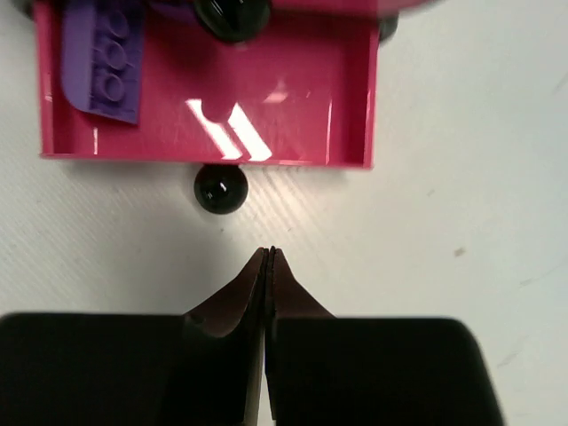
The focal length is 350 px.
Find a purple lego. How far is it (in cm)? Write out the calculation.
Pixel: (103, 30)
Edges: (62, 58), (140, 61)
Size in the image = sqrt((140 - 62)**2 + (61 - 58)**2) = 78 px
Physical size ~ 3.8 cm
Depth = focal length * physical size / size in the image = 350 * 3.8 / 78 = 17.1 cm
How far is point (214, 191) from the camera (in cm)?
18.7
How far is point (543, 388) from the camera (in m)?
0.31
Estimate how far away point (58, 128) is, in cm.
16.9
